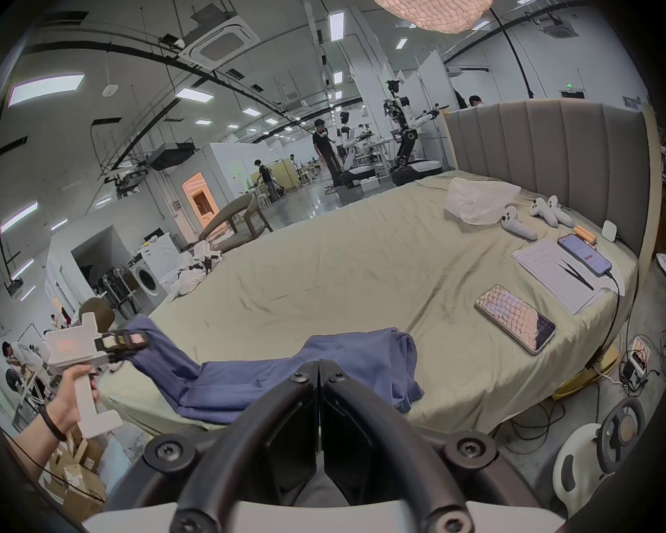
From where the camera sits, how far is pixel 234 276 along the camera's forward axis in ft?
2.857

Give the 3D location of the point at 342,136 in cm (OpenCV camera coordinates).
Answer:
(21.7, -250.8, 363.6)

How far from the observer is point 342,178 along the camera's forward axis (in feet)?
13.613

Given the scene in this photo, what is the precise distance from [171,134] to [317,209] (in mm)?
6578

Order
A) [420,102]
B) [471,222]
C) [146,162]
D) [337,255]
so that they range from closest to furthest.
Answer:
[471,222] → [337,255] → [420,102] → [146,162]

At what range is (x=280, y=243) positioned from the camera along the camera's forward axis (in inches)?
39.92

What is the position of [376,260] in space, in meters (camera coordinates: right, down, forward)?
(0.118, -0.017, 0.578)

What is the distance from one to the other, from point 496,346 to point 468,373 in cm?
6.4

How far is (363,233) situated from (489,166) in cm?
71.9

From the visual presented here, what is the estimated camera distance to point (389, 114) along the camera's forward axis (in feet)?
7.595

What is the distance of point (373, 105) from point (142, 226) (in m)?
8.420

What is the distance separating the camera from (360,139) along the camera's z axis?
3627 millimetres

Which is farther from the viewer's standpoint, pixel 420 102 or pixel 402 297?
pixel 420 102

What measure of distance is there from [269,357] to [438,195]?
2.871 ft

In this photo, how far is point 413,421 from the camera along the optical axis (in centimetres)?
21.9

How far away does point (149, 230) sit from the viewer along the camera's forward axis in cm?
569.0

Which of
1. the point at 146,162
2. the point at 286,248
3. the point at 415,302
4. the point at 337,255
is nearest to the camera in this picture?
the point at 415,302

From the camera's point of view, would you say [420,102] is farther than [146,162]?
No

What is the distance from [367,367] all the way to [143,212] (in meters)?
8.841

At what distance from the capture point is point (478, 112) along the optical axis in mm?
646

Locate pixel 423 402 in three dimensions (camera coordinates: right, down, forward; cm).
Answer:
(12.2, 17.8, 23.1)

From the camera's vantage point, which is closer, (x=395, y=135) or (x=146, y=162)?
(x=395, y=135)

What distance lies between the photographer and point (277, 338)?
1.453 ft
